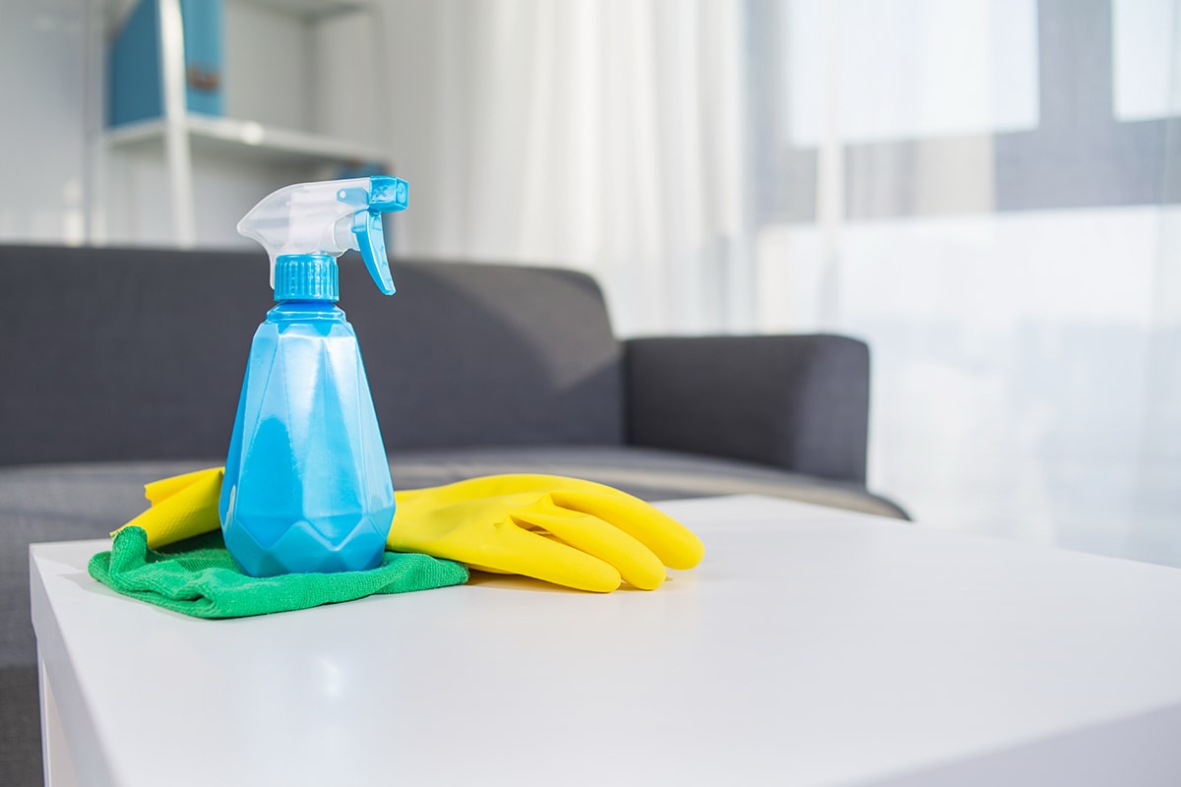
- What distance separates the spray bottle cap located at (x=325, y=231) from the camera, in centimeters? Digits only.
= 81.3
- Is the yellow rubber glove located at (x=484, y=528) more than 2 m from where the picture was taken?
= no
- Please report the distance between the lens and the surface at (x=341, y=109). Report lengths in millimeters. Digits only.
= 3594
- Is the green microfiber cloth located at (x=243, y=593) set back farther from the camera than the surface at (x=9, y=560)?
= no
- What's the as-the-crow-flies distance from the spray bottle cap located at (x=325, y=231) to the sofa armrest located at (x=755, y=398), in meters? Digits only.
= 1.166
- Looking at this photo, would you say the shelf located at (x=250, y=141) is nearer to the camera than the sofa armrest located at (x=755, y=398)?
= no
